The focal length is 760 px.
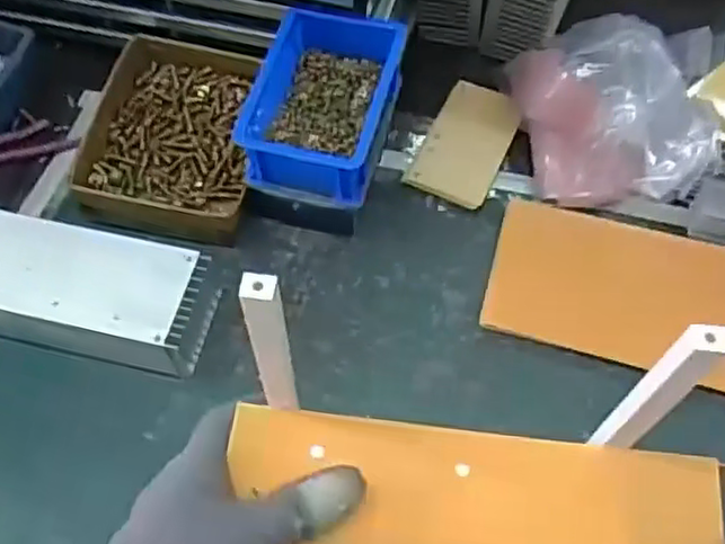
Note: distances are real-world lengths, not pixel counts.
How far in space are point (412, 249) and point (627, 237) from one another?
7.09 inches

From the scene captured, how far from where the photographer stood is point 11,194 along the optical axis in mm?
665

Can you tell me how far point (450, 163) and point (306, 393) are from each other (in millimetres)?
235

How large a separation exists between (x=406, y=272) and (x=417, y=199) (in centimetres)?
7.3

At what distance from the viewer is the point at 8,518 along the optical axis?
1.666 feet

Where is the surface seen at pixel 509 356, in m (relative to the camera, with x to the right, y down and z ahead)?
(0.111, 0.064, 0.579)

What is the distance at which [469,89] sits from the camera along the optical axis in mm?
691

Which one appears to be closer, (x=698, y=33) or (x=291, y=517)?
(x=291, y=517)

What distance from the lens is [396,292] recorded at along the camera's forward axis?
605 mm

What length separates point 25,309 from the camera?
526 millimetres

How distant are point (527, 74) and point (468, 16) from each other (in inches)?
3.34

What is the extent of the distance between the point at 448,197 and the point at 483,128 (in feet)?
0.25

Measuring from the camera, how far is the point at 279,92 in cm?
61.4

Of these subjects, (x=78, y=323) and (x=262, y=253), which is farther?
(x=262, y=253)

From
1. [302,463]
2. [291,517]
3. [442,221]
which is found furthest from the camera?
[442,221]

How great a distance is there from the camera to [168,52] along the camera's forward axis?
694 mm

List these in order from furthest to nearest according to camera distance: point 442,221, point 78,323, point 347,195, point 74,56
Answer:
point 74,56 > point 442,221 > point 347,195 > point 78,323

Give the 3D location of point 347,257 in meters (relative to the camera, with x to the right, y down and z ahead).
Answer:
(-0.012, -0.012, 0.622)

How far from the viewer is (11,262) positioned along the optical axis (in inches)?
21.78

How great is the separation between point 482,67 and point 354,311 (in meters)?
0.28

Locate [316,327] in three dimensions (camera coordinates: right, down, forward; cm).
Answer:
(-3.6, 4.3, 58.9)

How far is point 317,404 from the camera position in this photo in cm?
57.1
